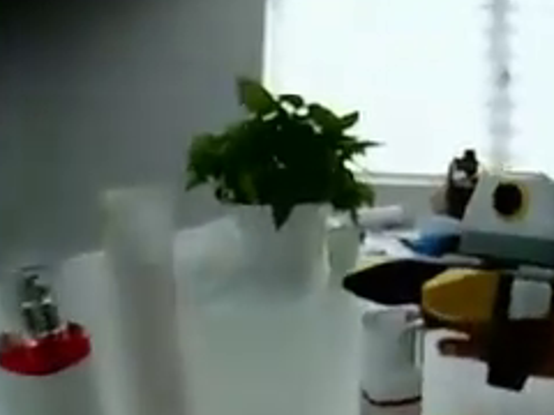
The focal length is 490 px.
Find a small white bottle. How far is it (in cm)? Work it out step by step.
Pixel: (391, 413)
Edges: (361, 385), (421, 385)
Size in pixels = 421 - 361 = 60 px
True size ~ 3.0 cm
Depth = focal length * true size / size in pixels = 490 * 3.0 / 60 = 24.5 cm
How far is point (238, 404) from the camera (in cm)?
40.3
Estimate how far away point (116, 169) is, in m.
2.671
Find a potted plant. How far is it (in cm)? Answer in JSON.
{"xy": [278, 162], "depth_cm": 90.4}
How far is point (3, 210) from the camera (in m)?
2.938
